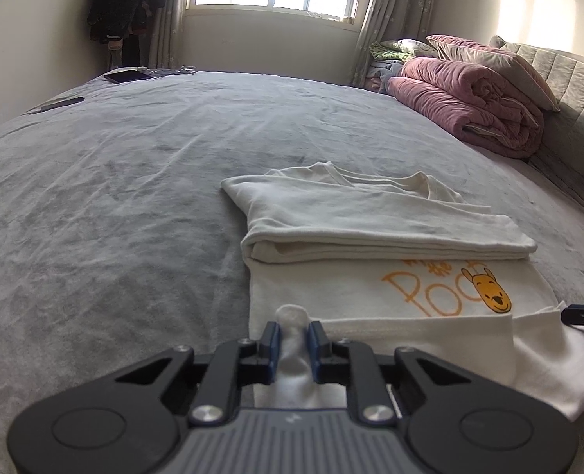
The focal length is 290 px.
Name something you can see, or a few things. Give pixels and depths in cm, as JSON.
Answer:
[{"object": "white T-shirt", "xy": [375, 226], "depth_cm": 25.9}, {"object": "rolled pink quilt", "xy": [473, 101], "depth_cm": 82.6}, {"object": "grey bedspread", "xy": [140, 179], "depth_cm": 28.9}]

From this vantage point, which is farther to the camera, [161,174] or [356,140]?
[356,140]

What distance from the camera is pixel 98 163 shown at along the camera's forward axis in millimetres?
315

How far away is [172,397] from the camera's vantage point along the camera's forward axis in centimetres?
6.5

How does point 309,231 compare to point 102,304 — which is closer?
point 102,304

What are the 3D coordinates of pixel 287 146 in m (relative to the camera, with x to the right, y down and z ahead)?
(-0.007, -0.137, 0.428)

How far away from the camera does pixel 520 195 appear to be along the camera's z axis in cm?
52.2

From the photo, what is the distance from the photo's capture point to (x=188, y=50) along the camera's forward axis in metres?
1.96

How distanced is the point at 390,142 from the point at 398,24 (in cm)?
215.5

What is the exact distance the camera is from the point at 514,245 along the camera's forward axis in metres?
0.27

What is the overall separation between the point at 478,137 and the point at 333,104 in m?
0.55

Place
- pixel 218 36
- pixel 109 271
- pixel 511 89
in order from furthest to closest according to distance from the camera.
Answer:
pixel 218 36, pixel 511 89, pixel 109 271

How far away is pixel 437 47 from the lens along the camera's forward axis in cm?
111.2

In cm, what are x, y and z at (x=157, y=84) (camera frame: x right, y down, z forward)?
(-46.9, -54.9, 85.3)

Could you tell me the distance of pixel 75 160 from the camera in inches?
12.73

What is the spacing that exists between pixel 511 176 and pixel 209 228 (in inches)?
32.04

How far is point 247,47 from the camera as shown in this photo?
202.6cm

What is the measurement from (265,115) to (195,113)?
0.480ft
